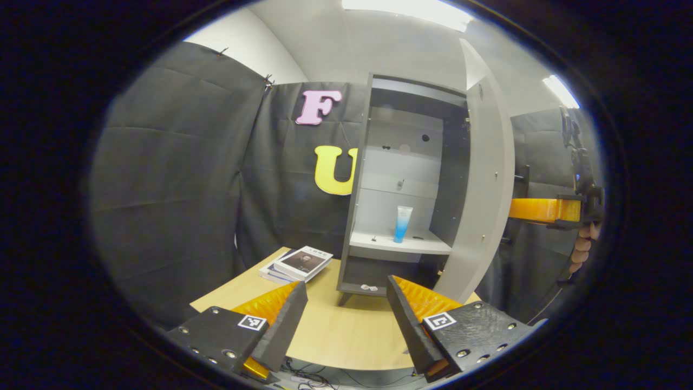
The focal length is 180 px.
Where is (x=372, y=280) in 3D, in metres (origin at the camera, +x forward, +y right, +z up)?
(0.608, 0.103, -0.368)

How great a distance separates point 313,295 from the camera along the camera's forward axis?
0.629m

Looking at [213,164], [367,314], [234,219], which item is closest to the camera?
[367,314]

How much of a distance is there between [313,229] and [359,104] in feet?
3.372

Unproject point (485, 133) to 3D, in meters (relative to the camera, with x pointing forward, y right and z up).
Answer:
(0.351, 0.414, 0.218)

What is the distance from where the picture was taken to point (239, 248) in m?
1.108

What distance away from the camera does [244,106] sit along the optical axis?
93.4 centimetres

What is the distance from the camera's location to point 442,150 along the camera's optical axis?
0.739 metres

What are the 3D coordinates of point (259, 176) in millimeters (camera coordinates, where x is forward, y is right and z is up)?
(1083, -602, 169)

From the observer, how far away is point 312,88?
106.3 cm

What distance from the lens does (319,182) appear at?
1.070m

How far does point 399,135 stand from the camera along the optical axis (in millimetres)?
781

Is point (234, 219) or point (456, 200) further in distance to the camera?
point (234, 219)

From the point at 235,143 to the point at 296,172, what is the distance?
0.513 meters

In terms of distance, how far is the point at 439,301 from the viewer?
87mm

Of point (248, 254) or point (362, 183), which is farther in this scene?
point (248, 254)

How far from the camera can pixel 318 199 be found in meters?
1.077

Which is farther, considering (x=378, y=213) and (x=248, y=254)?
(x=248, y=254)

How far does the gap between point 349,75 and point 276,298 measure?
3.140m

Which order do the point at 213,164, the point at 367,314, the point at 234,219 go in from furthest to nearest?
1. the point at 234,219
2. the point at 213,164
3. the point at 367,314

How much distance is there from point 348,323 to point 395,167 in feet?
2.616

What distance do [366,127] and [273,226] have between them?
97.7 cm

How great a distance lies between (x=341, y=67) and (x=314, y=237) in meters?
2.802
